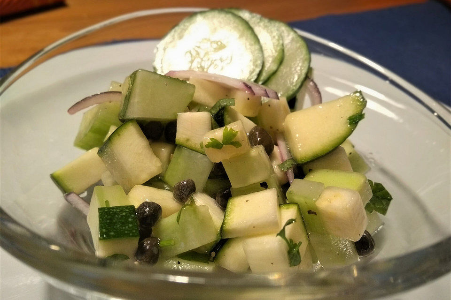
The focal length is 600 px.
With the gripper opened to 6 centimetres, will the salad @ (224,156) fit between the fingers? Answer yes or no.
No
how big is the black caper @ (261,138) lengthwise
Tell me briefly.
That's around 1 centimetre.
Work out how long the red onion slice @ (226,82) is. Tell me briefly.
It measures roughly 4 centimetres.
Pick the nearer of the black caper @ (261,138) and the chopped parsley @ (291,245). Tell me briefly.
The chopped parsley is closer to the camera.
In this picture, how far from the camera is the salad @ (224,156)? Tell me briefly.
Close to 19 centimetres.
Could you tell me how far apart the black caper @ (261,138) and the chopped parsley @ (291,245) really are? Tell me briefly.
About 4 centimetres apart.
